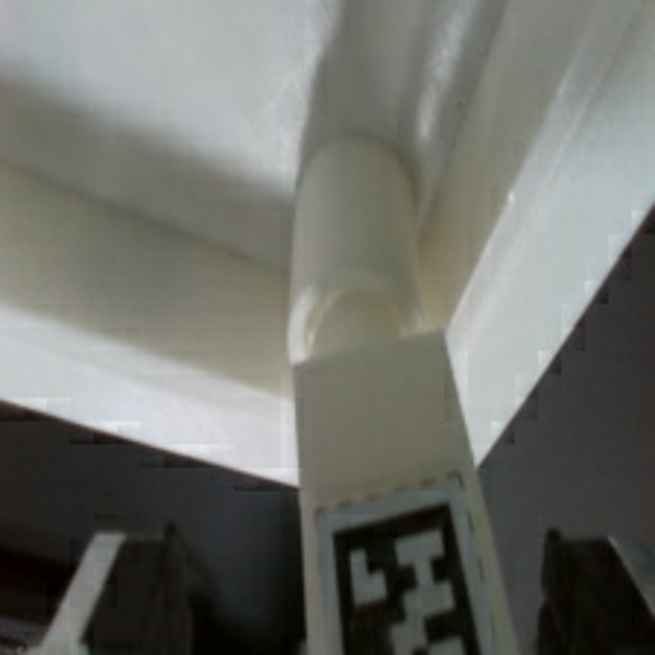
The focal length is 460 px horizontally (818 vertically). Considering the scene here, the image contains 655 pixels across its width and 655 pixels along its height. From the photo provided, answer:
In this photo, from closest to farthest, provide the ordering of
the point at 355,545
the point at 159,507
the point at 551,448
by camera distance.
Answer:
the point at 355,545, the point at 551,448, the point at 159,507

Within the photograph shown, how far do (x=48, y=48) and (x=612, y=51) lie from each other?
11.7 cm

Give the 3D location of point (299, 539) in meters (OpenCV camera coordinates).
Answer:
(-0.017, 0.062, 0.235)

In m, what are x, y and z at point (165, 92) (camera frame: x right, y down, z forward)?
(-0.040, -0.031, 0.111)

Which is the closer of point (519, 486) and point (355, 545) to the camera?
point (355, 545)

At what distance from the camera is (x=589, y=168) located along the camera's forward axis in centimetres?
8.6

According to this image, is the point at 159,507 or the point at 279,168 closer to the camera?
the point at 279,168

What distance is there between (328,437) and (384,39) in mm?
57

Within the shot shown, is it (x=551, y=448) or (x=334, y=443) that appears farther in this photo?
(x=551, y=448)

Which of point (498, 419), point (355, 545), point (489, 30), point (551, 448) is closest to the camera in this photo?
point (355, 545)

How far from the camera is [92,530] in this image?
0.237 meters

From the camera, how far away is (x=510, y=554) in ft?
0.772

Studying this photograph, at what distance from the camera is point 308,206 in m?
0.113

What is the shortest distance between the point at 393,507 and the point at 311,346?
4.4 centimetres

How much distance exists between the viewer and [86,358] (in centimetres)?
11.7

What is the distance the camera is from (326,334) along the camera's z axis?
103 millimetres

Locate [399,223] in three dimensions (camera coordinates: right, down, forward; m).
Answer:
(0.016, -0.013, 0.109)

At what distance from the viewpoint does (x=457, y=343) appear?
0.362 ft

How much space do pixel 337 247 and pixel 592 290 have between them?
0.182ft

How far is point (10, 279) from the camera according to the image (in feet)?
0.364

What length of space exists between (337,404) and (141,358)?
64mm

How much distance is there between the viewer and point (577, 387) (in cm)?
16.9
